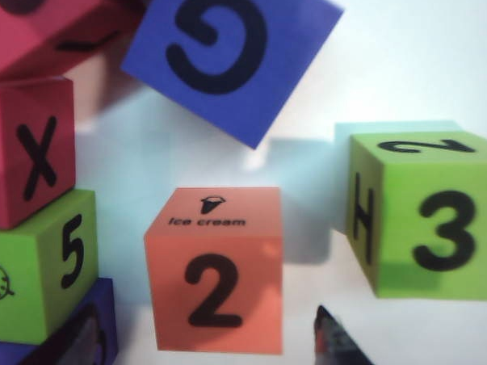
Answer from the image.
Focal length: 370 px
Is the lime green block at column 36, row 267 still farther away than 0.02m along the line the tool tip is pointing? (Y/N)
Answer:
Y.
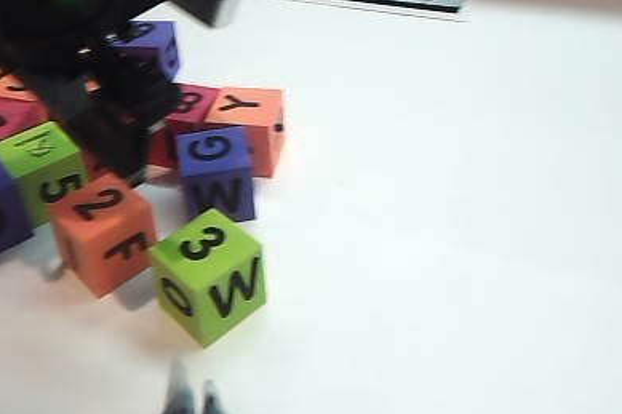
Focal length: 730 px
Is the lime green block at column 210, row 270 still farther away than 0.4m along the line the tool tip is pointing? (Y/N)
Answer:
N.
